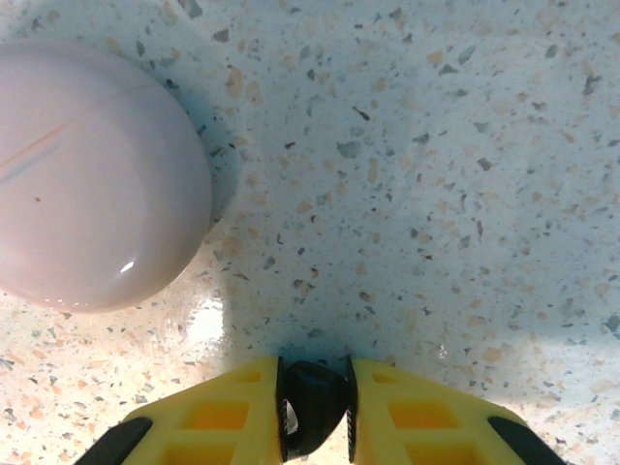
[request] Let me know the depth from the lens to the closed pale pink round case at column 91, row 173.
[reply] 6.1 cm
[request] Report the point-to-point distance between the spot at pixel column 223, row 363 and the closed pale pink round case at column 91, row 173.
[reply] 5.5 cm
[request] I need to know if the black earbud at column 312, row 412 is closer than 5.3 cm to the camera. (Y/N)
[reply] N
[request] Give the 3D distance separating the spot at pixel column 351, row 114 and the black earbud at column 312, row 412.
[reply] 6.4 cm
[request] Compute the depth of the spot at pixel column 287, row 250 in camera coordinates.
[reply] 8.4 cm
